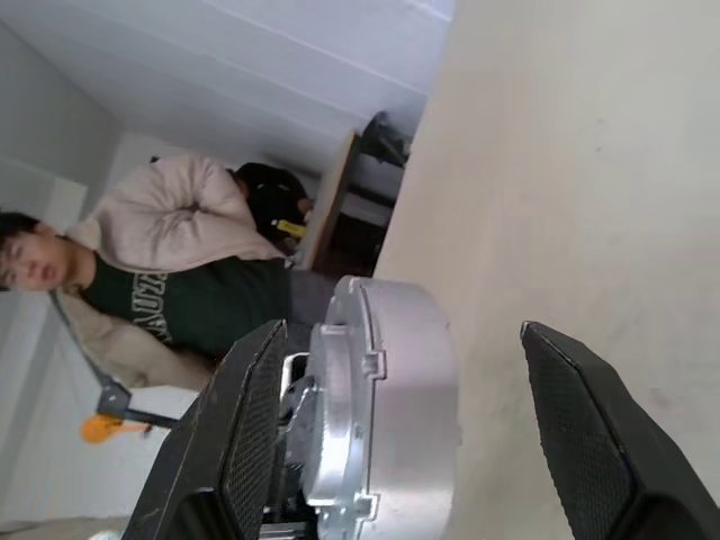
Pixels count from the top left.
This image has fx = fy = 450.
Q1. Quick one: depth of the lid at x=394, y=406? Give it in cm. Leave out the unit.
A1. 10.6

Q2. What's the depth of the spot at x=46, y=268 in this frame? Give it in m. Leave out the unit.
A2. 0.991

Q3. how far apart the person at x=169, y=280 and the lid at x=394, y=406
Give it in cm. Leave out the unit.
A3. 109.9

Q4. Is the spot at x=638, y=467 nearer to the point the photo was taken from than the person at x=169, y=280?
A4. Yes

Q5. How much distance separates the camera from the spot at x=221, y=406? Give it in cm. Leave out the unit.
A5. 7.4

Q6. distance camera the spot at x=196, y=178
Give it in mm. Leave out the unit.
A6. 1163

